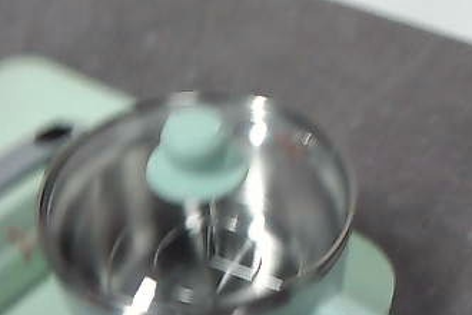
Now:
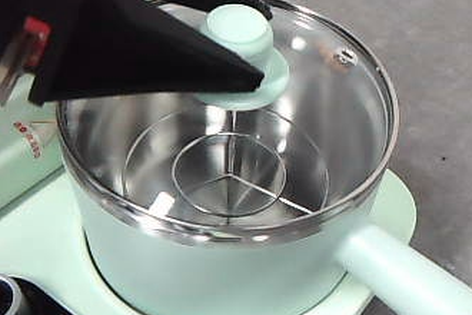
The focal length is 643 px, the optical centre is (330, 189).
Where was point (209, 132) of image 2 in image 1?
[188, 225]
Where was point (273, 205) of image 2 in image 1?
[252, 285]
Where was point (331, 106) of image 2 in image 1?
[296, 184]
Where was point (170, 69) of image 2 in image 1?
moved
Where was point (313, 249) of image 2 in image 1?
out of view
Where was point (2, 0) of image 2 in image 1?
moved
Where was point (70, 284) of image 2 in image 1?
out of view
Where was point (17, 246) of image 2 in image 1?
out of view
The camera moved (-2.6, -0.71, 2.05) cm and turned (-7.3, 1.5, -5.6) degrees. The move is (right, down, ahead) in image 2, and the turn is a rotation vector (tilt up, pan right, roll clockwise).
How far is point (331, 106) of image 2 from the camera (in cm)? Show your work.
Match in image 1: (296, 184)
Lens distortion: small
Without the rotation = (296, 184) rotated by (7.3, -1.5, 5.6) degrees = (283, 97)
Shift in x = 283 - 331 = -48 px
Pixels from centre = 283 - 330 = -47 px
Depth = (focal length × move right - pixels from centre × move ahead) / shift = (643 × (-2.6) - (-47) × 2.05) / (-48) = (-1671.8 - (-96.35)) / (-48) = -1575.45 / (-48) = 32.8 cm
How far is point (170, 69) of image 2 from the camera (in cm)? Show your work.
Match in image 1: it moved, so can't triangulate
Estimated depth ≈ 23.7 cm
